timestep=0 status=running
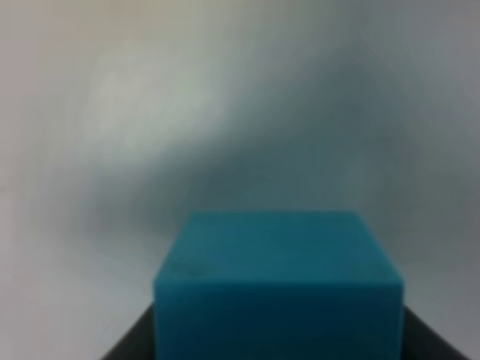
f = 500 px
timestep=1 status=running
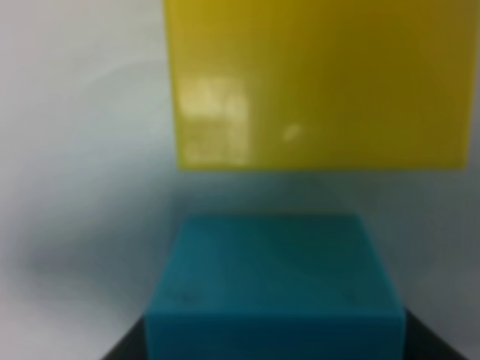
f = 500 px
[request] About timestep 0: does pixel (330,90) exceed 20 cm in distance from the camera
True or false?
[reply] false
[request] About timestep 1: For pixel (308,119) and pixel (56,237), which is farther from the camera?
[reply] pixel (56,237)
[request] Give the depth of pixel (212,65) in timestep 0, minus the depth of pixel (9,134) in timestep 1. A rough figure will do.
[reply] 4 cm
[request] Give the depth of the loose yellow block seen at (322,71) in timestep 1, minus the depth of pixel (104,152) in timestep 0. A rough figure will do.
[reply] -6 cm
